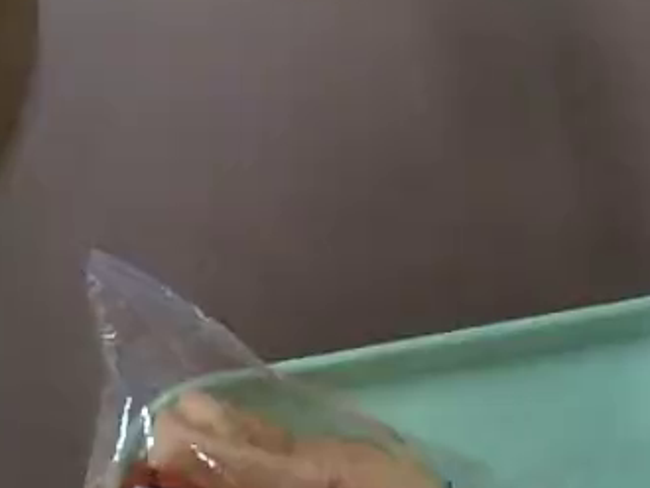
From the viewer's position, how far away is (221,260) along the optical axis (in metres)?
0.214

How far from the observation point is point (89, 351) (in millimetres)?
214

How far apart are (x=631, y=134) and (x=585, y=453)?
0.287 ft

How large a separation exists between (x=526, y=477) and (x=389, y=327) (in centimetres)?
5.5

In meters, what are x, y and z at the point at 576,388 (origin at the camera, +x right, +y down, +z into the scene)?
(0.068, 0.039, 0.202)

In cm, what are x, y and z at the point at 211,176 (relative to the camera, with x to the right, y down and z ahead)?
(-3.2, -1.9, 21.6)

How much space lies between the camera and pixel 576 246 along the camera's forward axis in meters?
0.207

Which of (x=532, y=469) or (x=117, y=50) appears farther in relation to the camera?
(x=117, y=50)

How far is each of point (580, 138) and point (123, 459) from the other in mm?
144

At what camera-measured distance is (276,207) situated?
0.702 feet

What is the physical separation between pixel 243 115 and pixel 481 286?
0.081 m

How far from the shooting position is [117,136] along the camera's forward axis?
8.62 inches

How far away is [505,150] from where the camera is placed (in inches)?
8.30

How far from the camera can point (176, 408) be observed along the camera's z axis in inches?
6.25

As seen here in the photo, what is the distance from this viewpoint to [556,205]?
0.208 m

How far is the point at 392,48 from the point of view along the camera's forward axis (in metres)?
0.216

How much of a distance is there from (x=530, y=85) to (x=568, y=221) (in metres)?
0.039

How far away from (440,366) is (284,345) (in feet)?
0.141

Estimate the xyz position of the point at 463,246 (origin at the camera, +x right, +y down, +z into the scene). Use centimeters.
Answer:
(3.8, 0.1, 20.9)
